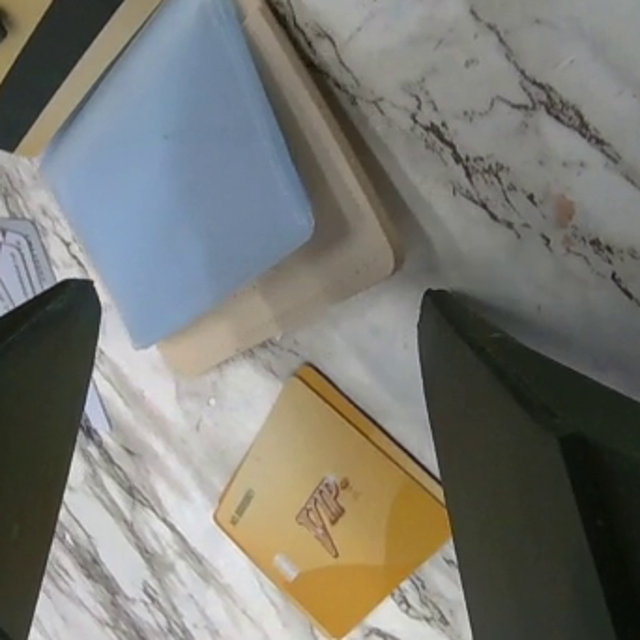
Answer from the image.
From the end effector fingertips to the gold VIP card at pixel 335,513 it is 8.2 cm.
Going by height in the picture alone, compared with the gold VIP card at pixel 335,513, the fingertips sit higher.
